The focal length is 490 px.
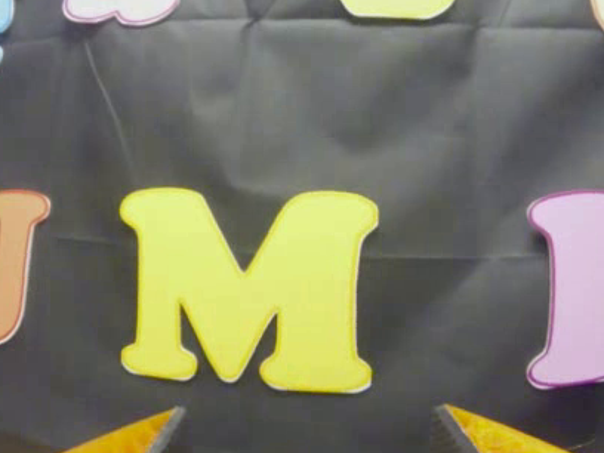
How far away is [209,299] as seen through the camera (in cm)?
64.1

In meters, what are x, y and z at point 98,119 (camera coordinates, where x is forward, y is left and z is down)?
(0.691, 0.311, -0.190)

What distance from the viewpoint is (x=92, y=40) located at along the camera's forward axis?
2.324 feet

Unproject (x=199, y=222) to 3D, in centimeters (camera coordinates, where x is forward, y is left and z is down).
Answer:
(65.3, 13.9, -0.7)

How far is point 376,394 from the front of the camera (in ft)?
1.954

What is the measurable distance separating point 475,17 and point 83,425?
0.936 metres

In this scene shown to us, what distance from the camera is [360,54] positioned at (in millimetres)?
662

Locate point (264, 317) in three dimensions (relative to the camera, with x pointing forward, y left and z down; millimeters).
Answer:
(629, 49, 134)

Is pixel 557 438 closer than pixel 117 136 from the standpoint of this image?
Yes

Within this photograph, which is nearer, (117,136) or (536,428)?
(536,428)

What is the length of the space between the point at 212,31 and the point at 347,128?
274 millimetres

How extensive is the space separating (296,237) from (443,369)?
27.4 centimetres

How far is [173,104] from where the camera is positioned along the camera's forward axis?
2.218ft

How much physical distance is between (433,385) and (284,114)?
0.459 metres

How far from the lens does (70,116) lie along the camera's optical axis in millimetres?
699

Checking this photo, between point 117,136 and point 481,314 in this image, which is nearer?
point 481,314

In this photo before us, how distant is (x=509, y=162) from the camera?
631 millimetres

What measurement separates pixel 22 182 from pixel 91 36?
299mm

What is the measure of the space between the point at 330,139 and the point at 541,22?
1.351 ft

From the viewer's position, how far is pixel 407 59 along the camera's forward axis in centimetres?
65.5

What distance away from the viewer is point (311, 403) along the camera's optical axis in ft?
1.986
